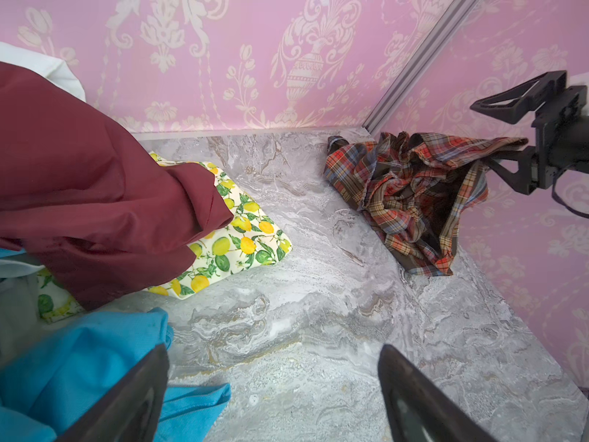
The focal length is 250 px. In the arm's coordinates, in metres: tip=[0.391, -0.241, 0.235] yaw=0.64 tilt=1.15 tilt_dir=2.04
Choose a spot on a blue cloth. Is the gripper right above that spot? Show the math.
Blue cloth: pixel (27, 404)
Going straight down, the gripper lands at: (197, 398)
Error right in the image ≈ -0.131 m
Error up in the image ≈ -0.006 m
Image right, in the arm's axes = (cos(yaw), sin(yaw)) = (cos(0.64), sin(0.64)) = (0.802, 0.597)
Image up, in the arm's axes = (-sin(yaw), cos(yaw)) = (-0.597, 0.802)
Move = error right * image right + error up * image up = -0.131 * (0.802, 0.597) + (-0.006) * (-0.597, 0.802) = (-0.101, -0.083) m
New position = tip + move = (0.391, -0.241) + (-0.101, -0.083) = (0.290, -0.324) m
Distance to move = sqrt((-0.101)^2 + (-0.083)^2) = 0.131 m
Lined up (within 0.02 m)? 0.131 >= 0.02, so no
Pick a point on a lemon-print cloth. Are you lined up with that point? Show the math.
Lemon-print cloth: pixel (250, 243)
Going straight down, the gripper lands at: (197, 398)
Error right in the image ≈ 0.037 m
Error up in the image ≈ 0.159 m
Image right, in the arm's axes = (cos(yaw), sin(yaw)) = (cos(0.64), sin(0.64)) = (0.802, 0.597)
Image up, in the arm's axes = (-sin(yaw), cos(yaw)) = (-0.597, 0.802)
Move = error right * image right + error up * image up = 0.037 * (0.802, 0.597) + 0.159 * (-0.597, 0.802) = (-0.065, 0.150) m
New position = tip + move = (0.391, -0.241) + (-0.065, 0.150) = (0.326, -0.091) m
Distance to move = sqrt((-0.065)^2 + 0.150^2) = 0.163 m
Lined up (within 0.02 m)? 0.163 >= 0.02, so no
